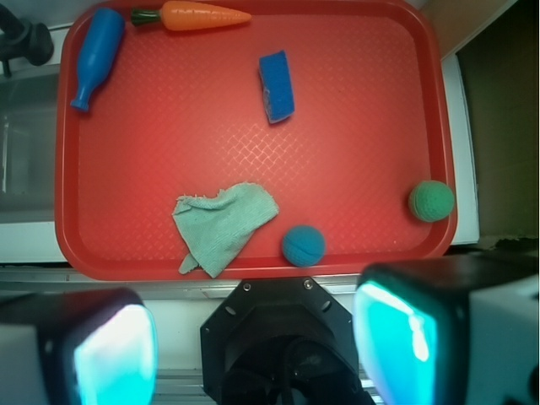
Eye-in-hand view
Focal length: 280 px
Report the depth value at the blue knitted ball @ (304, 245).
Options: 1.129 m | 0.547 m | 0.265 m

0.265 m

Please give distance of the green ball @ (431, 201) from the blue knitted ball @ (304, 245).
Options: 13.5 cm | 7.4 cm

13.5 cm

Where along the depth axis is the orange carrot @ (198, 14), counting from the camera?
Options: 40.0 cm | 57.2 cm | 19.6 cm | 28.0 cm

28.0 cm

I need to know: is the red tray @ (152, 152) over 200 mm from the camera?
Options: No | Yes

Yes

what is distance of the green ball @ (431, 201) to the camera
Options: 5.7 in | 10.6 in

10.6 in

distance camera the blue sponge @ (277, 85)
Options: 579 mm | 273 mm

273 mm

